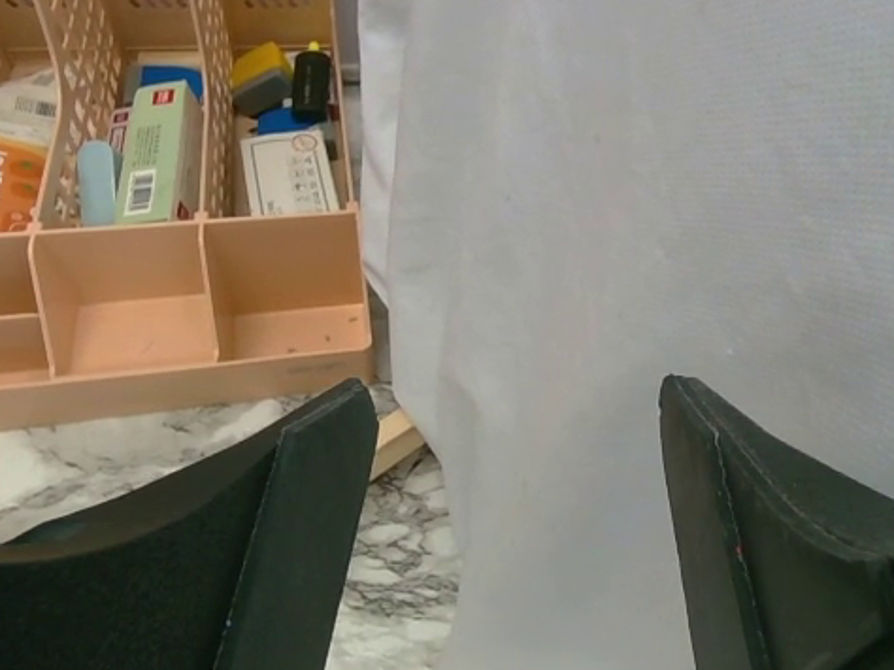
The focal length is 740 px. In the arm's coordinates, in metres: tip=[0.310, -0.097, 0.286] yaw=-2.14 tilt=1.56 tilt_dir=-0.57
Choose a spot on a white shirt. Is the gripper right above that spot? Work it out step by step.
White shirt: at (791, 121)
Spot straight below the gripper: (460, 646)
Gap right in the image: about 0.051 m
Gap up in the image: about 0.045 m
Image right, in the arm's axes = (cos(yaw), sin(yaw)) = (cos(-2.14), sin(-2.14)) = (-0.539, -0.842)
Image up, in the arm's axes = (-sin(yaw), cos(yaw)) = (0.842, -0.539)
Move = gap right * image right + gap up * image up = 0.051 * (-0.539, -0.842) + 0.045 * (0.842, -0.539) = (0.010, -0.067) m
Goal = tip + move = (0.310, -0.097) + (0.010, -0.067) = (0.320, -0.164) m
Distance to move = sqrt(0.010^2 + (-0.067)^2) = 0.068 m
Lined up (within 0.02 m)? 0.068 >= 0.02, so no
